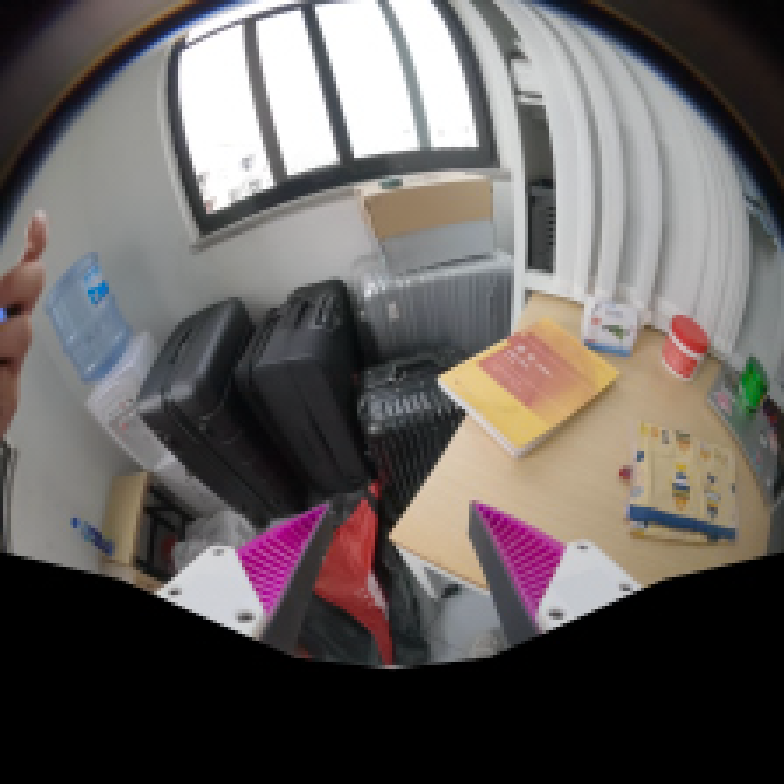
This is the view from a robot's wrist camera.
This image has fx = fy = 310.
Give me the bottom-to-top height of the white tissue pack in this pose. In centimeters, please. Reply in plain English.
As it sits, the white tissue pack is 8.1 cm tall.
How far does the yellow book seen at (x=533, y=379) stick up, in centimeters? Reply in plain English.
As it sits, the yellow book seen at (x=533, y=379) is 3.0 cm tall.
